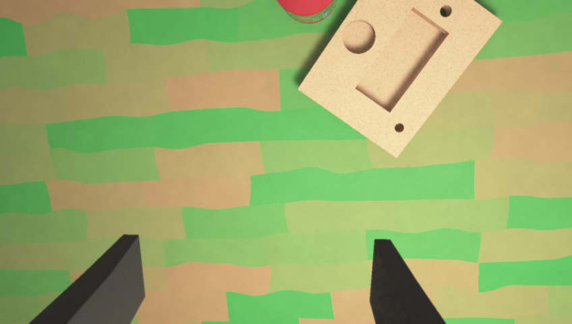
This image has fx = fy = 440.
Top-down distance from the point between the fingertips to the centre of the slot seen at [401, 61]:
113 millimetres
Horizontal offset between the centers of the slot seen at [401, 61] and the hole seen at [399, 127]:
72 millimetres
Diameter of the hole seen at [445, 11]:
12 millimetres
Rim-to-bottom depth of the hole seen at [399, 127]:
19 millimetres
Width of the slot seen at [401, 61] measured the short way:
47 millimetres
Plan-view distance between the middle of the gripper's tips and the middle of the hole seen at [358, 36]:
97 millimetres
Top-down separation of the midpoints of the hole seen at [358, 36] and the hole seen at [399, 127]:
109 millimetres
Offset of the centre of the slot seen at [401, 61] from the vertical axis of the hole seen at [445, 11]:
67 millimetres
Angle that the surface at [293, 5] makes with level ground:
55 deg
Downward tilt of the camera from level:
76 deg
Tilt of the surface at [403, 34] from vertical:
90 deg
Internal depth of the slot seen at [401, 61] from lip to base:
19 millimetres
